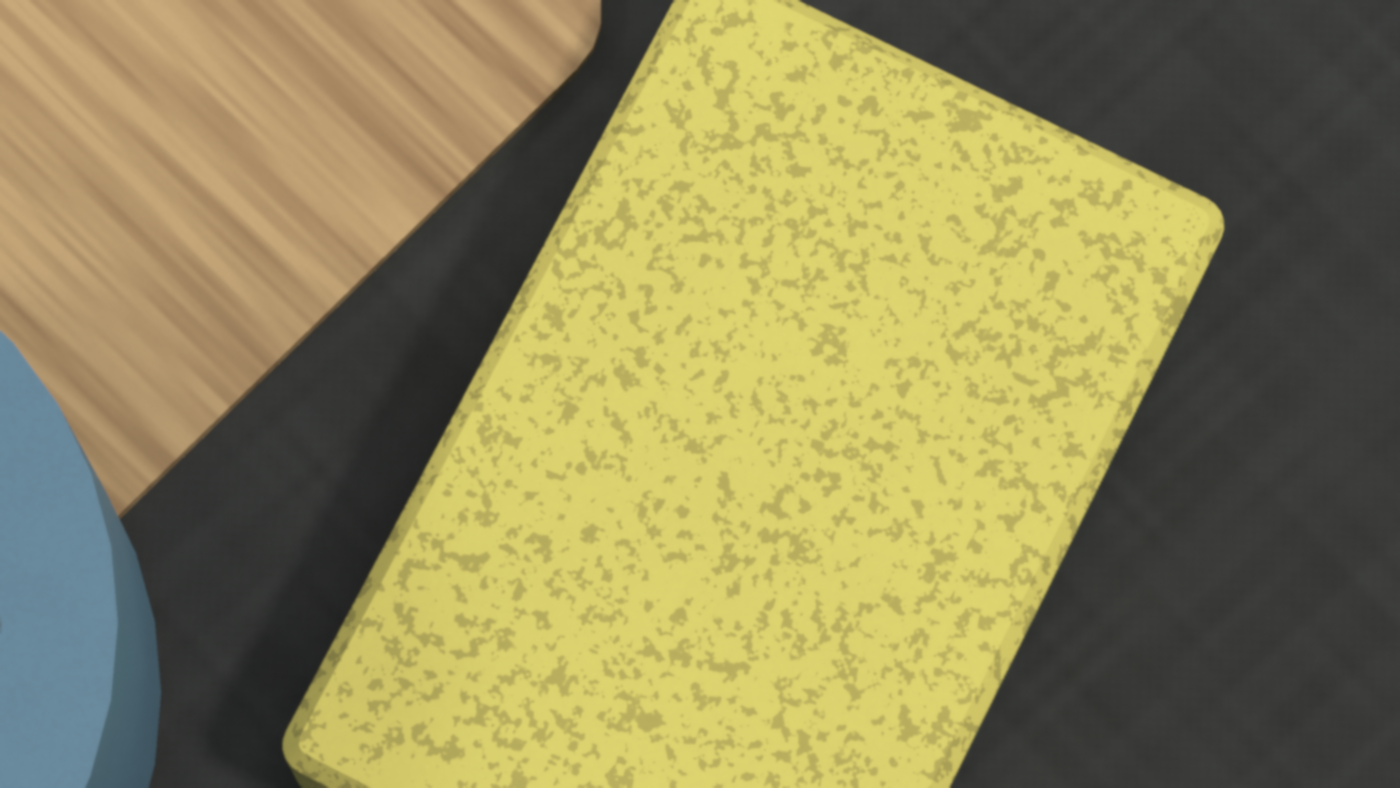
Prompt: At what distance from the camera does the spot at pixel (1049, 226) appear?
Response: It's 556 mm away.

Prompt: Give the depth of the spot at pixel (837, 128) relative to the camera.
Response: Roughly 559 mm from the viewpoint.

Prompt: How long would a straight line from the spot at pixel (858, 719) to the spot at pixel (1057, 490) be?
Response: My estimate is 37 mm.

